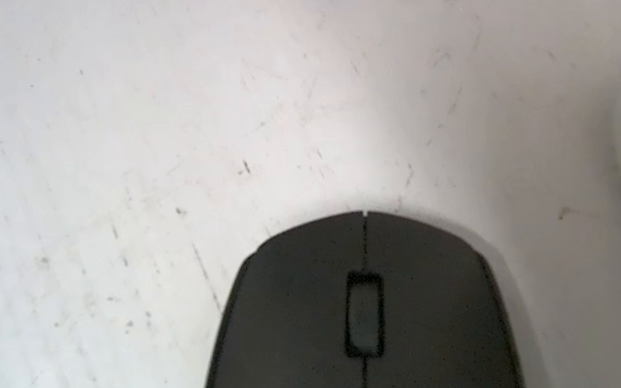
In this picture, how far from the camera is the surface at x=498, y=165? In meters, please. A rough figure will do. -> 0.12m
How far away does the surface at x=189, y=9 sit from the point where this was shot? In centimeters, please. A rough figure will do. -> 15cm
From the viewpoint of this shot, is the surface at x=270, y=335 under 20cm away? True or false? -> true
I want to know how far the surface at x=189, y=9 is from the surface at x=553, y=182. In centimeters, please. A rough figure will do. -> 11cm
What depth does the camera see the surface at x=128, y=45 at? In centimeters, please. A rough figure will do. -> 15cm
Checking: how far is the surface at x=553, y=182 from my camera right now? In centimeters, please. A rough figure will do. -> 12cm
